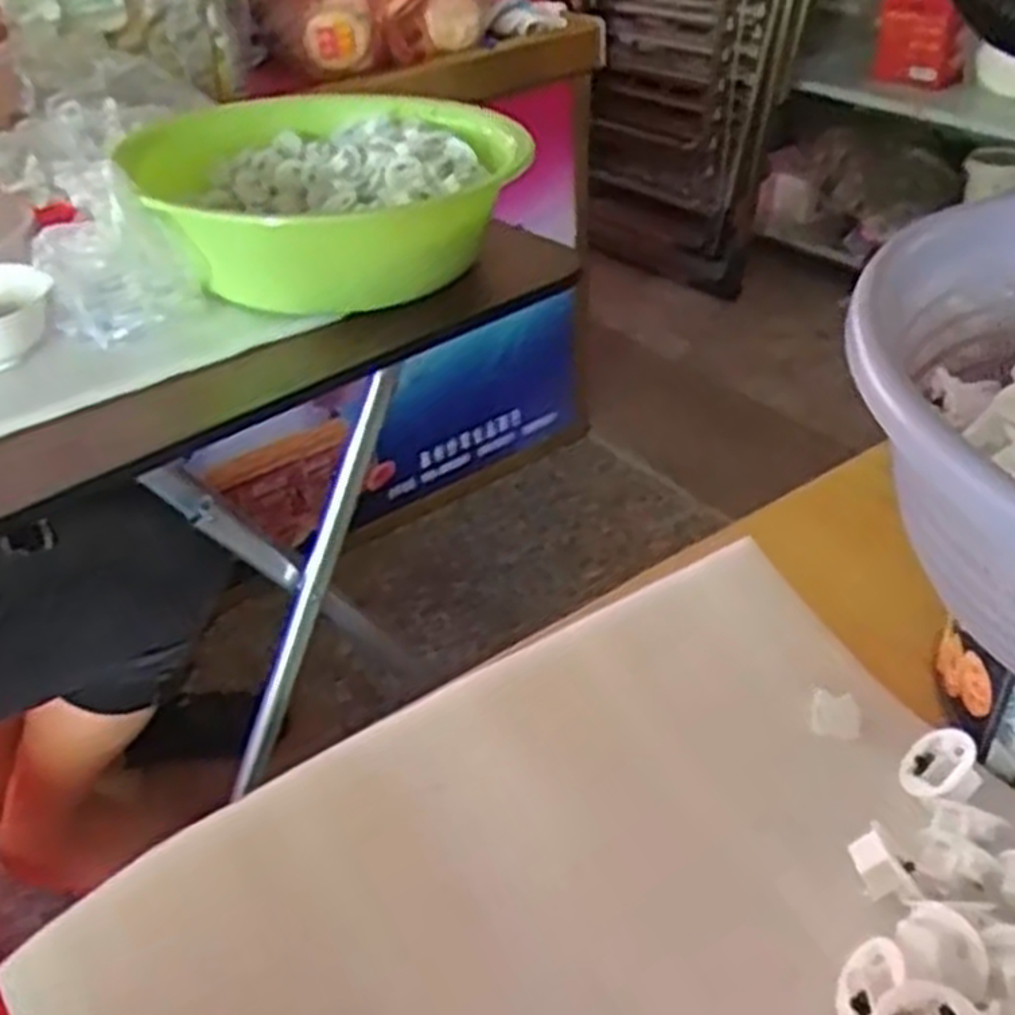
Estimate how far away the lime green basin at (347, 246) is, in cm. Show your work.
Edge pixels: (111, 157), (533, 157)
Actual size ≈ 36.4 cm
Apparent size = 533 - 111 = 422 px
Focal length ≈ 1060 px
Depth = focal length × actual size / apparent size = 1060 × 36.4 / 422 = 91.4 cm
